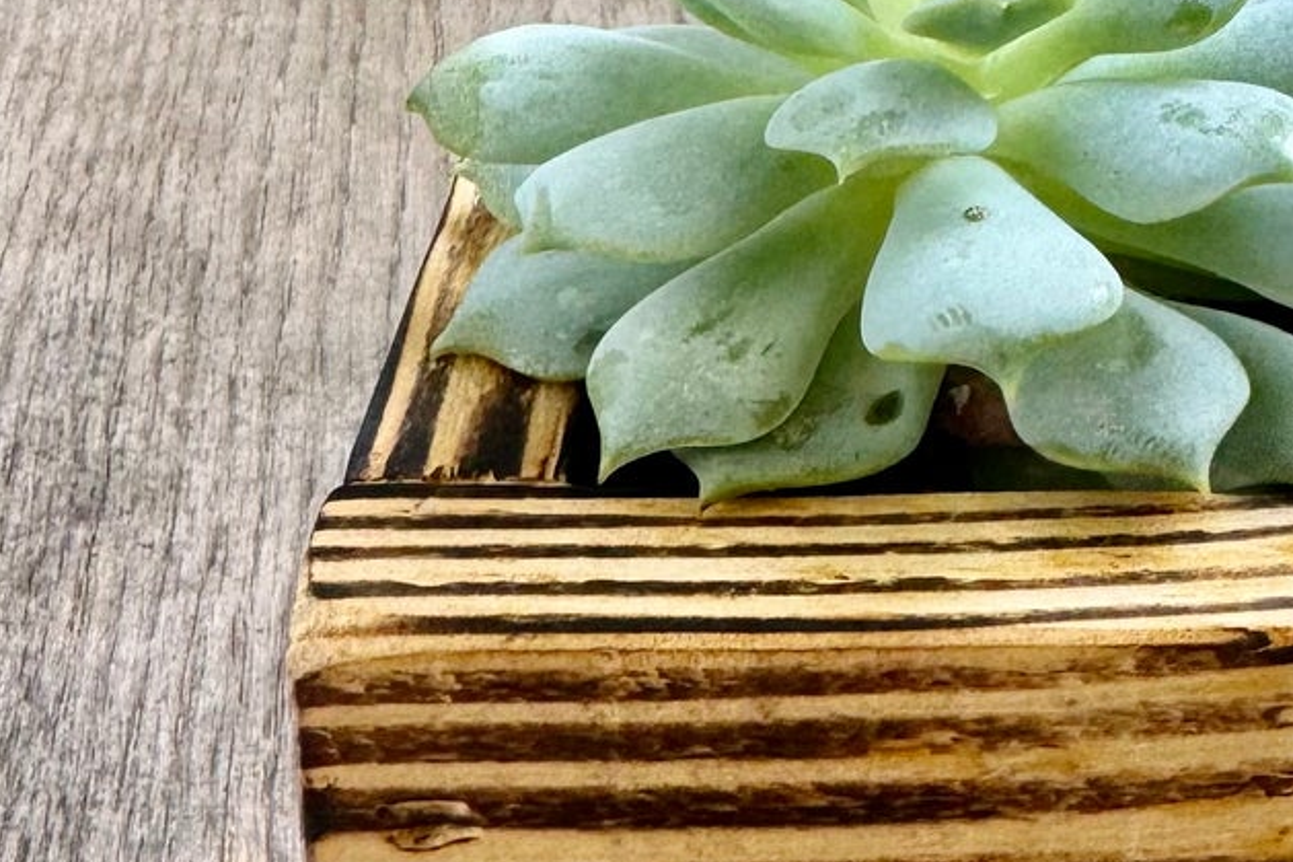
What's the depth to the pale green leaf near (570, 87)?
about 33.8 centimetres
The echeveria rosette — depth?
about 31.2 centimetres
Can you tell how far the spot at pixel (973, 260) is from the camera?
about 30.0 centimetres
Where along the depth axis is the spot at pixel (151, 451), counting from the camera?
about 49.6 centimetres
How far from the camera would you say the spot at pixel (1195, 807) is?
about 30.1 centimetres
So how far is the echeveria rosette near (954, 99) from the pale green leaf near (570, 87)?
about 4.4 centimetres
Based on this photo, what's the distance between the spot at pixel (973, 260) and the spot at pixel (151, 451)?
about 22.7 centimetres
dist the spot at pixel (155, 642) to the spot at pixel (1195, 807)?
about 19.4 centimetres
